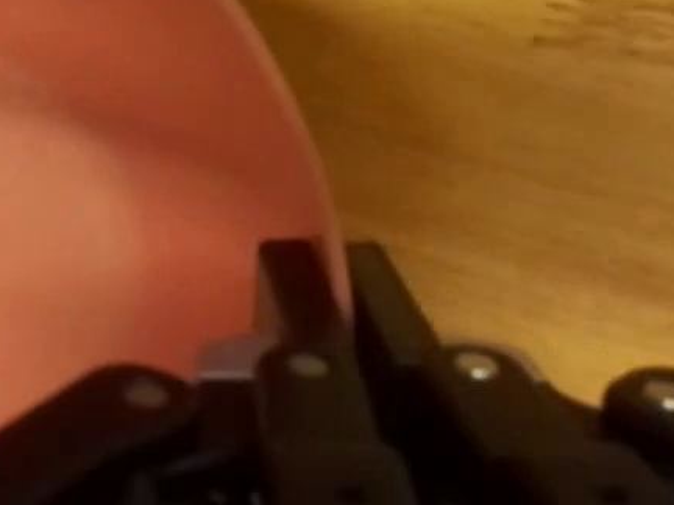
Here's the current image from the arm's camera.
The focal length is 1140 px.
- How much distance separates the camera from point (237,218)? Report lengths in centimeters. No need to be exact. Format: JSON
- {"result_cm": 20}
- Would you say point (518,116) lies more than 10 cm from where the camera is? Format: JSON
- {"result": true}
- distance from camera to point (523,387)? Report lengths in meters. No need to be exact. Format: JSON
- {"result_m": 0.13}
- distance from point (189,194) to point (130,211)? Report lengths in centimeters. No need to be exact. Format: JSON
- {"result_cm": 2}
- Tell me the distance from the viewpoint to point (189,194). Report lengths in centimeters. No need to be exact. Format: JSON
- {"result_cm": 21}
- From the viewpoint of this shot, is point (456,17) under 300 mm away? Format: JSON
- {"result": true}
